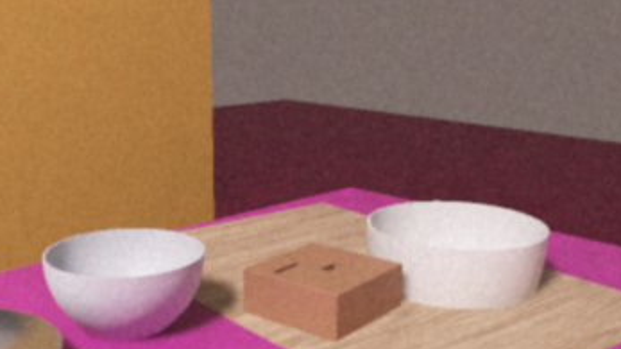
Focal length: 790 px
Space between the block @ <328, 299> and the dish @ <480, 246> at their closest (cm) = 1cm
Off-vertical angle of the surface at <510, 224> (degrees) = 3 deg
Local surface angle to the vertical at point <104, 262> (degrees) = 20 deg
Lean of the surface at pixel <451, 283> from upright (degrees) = 7 deg
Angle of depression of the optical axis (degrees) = 12 deg
